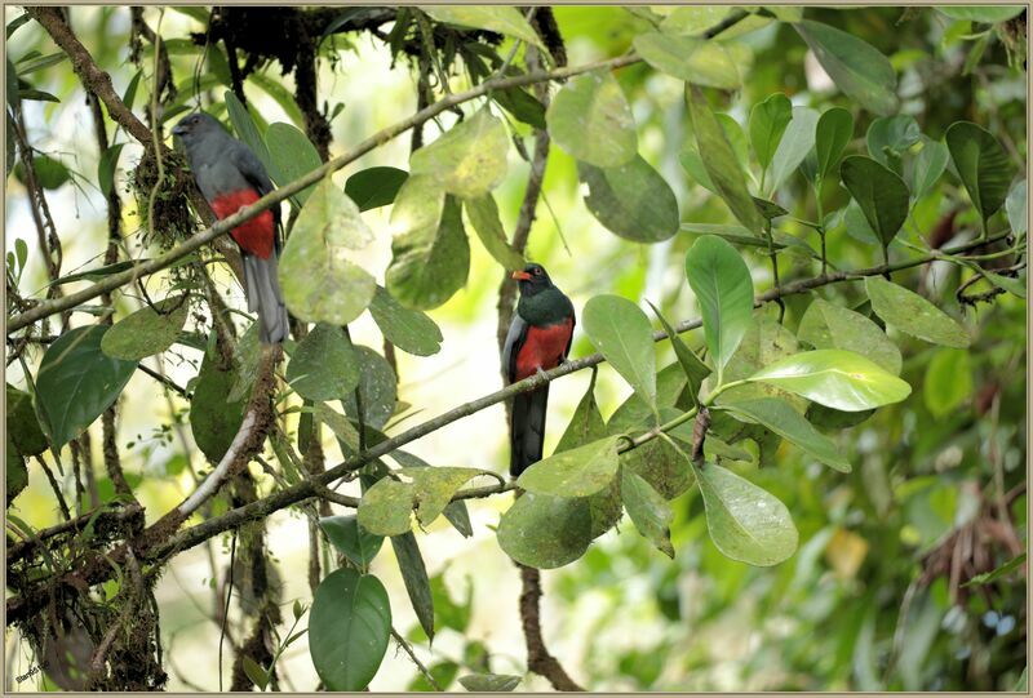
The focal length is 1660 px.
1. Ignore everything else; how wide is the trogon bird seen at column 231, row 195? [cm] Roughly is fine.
Roughly 7 centimeters.
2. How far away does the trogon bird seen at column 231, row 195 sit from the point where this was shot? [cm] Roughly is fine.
Roughly 202 centimeters.
